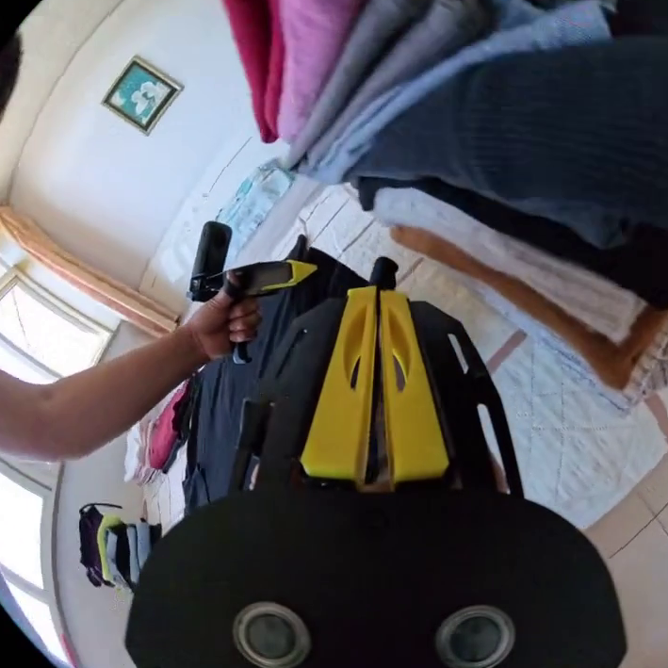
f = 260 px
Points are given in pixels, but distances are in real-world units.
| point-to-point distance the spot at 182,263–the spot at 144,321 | 0.63 m. |
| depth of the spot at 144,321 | 2.11 m. |
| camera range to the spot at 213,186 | 1.92 m. |
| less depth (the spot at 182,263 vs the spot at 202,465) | The spot at 202,465. |
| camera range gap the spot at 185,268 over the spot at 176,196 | 0.37 m. |
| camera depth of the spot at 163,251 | 2.16 m. |
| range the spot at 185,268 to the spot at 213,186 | 0.80 m. |
